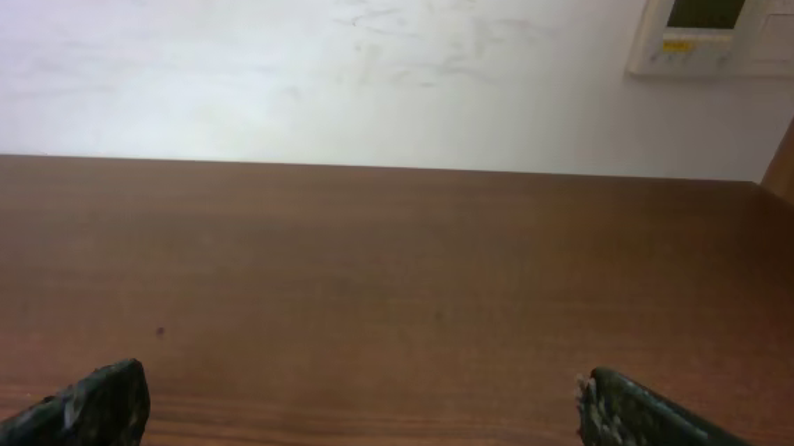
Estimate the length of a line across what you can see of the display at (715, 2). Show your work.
Actual size ~ 8.0 cm
Edge pixels: (674, 1), (743, 4)
Size in pixels = sqrt((743 - 674)**2 + (4 - 1)**2) = 69 px
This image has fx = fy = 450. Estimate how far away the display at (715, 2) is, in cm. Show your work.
Distance from the camera = focal length * actual size / size in pixels = 450 * 8.0 / 69 = 52.2 cm
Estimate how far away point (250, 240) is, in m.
0.453
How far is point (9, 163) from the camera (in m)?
0.588
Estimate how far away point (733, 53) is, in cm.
54.5
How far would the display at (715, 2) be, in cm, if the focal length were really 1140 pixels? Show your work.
Distance from the camera = focal length * actual size / size in pixels = 1140 * 8.0 / 69 = 132.2 cm
